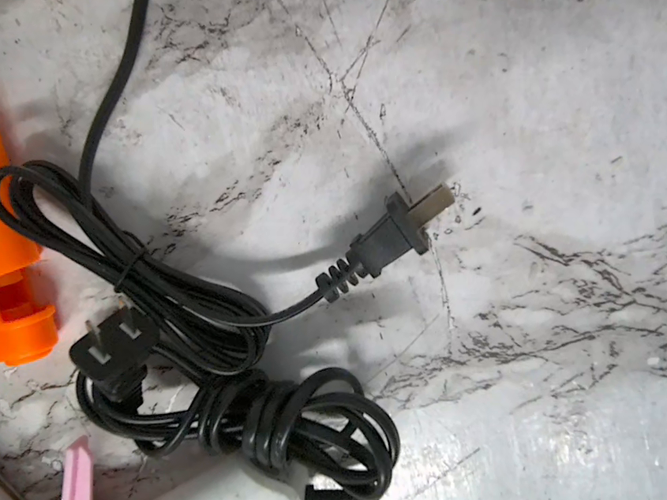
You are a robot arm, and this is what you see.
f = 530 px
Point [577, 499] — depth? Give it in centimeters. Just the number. 20.9
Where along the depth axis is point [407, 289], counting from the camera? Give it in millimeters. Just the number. 201
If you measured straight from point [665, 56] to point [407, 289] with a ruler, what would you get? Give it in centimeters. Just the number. 11.2
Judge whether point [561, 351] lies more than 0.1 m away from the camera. yes
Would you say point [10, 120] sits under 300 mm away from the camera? yes
